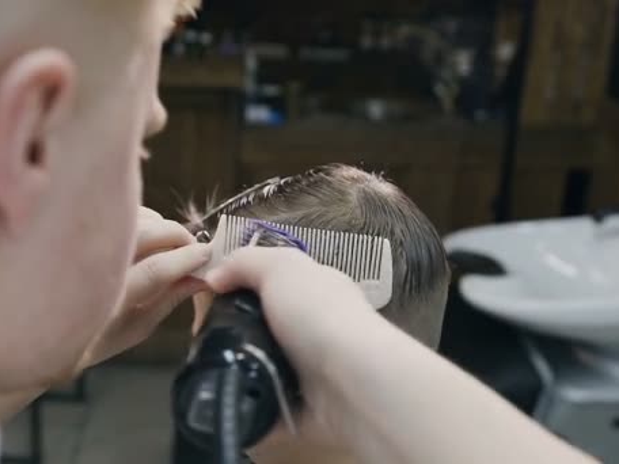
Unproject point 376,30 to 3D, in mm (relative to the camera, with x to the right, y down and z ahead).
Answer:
(195, -585, 2731)

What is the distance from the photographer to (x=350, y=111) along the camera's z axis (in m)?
2.79

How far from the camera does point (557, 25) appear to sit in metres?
2.70

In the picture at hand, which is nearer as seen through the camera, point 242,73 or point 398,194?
point 398,194

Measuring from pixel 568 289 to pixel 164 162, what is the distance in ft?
4.18

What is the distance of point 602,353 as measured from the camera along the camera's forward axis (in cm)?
163

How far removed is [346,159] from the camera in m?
2.61

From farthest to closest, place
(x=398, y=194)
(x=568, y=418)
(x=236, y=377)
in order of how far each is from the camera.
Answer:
(x=568, y=418), (x=398, y=194), (x=236, y=377)

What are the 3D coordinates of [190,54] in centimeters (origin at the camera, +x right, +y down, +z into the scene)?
(-32, -48, 253)

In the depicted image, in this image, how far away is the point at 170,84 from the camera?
98.8 inches

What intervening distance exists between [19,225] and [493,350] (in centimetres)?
134

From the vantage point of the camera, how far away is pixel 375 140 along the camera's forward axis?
105 inches

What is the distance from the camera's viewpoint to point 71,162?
0.43 meters

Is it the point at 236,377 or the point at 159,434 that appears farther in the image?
the point at 159,434

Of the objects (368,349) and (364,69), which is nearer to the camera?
(368,349)

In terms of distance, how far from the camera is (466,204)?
2763 millimetres

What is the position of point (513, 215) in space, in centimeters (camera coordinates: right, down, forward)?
(61, -5, 282)

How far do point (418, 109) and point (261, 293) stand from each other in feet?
7.36

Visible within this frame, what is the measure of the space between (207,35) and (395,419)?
2168 mm

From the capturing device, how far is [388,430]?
0.58 metres

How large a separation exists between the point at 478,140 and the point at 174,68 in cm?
88

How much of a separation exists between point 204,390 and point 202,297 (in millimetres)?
233

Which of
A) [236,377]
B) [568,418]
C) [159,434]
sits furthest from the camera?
[159,434]
